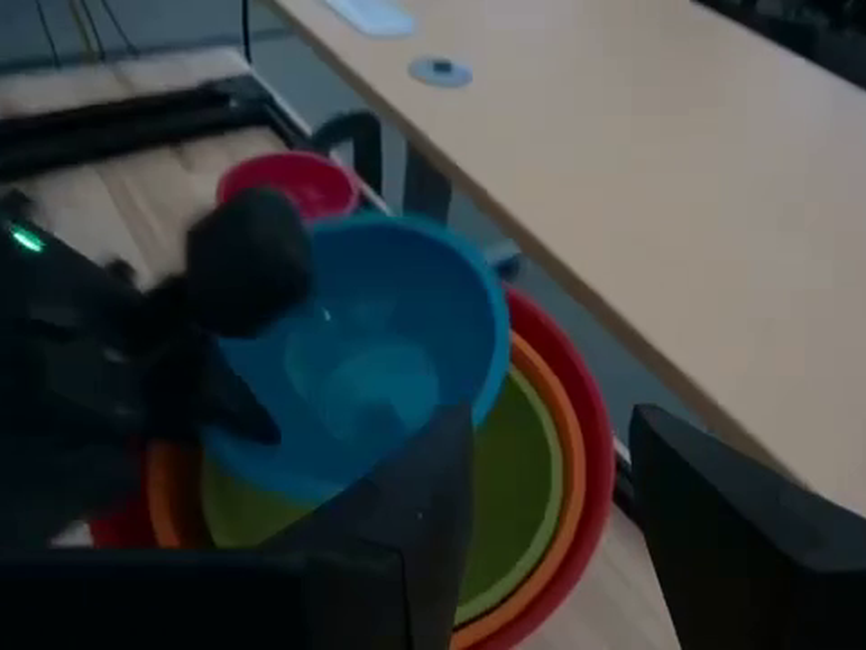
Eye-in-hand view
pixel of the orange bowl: [551, 399]
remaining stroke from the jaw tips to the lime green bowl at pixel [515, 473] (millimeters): 179
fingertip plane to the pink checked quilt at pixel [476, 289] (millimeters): no pink checked quilt in this image
